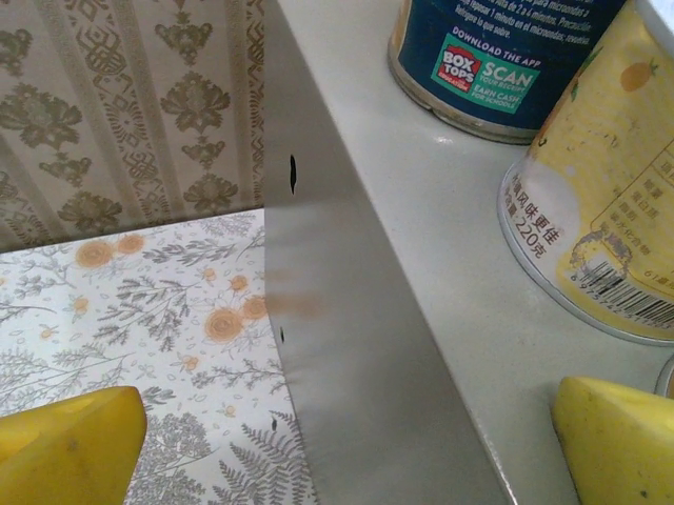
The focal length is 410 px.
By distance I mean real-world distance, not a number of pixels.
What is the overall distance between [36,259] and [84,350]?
0.448 ft

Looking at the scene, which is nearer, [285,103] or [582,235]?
[582,235]

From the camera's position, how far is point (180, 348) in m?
0.44

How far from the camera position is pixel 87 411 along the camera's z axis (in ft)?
0.26

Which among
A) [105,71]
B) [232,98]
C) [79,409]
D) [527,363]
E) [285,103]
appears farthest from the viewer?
[232,98]

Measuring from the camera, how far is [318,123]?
0.511 ft

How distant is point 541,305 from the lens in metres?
0.11

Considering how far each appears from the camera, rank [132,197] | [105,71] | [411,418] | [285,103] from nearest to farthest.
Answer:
[411,418]
[285,103]
[105,71]
[132,197]

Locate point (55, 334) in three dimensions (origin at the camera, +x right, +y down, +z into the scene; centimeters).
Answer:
(-30.0, 8.5, 42.6)

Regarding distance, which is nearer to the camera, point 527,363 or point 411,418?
point 527,363

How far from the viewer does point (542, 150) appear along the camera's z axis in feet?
0.35

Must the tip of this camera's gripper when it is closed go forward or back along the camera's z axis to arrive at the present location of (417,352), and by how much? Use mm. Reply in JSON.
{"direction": "forward", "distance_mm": 18}

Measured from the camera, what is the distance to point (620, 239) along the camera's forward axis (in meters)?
0.09

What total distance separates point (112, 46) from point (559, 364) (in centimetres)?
41.0

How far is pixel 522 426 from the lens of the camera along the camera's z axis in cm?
9.2

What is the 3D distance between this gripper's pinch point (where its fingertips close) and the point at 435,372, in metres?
0.02

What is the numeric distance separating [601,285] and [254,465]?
374 mm

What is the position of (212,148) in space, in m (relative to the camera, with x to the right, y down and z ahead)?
(-0.149, -0.121, 0.475)

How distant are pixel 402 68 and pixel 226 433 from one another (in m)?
0.37

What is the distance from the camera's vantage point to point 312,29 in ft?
0.56

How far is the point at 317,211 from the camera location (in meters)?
0.18

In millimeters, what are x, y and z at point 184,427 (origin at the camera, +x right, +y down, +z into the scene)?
(-151, 169, 395)

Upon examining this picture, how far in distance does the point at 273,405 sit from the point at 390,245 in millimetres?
352

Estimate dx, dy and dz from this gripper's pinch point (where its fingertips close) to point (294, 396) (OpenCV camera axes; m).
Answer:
(-0.045, 0.100, 0.290)

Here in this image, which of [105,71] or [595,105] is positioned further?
[105,71]

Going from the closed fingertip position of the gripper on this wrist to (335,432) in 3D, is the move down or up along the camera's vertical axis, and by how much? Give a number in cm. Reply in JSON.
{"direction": "down", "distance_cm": 7.0}

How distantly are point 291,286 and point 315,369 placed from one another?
61 millimetres
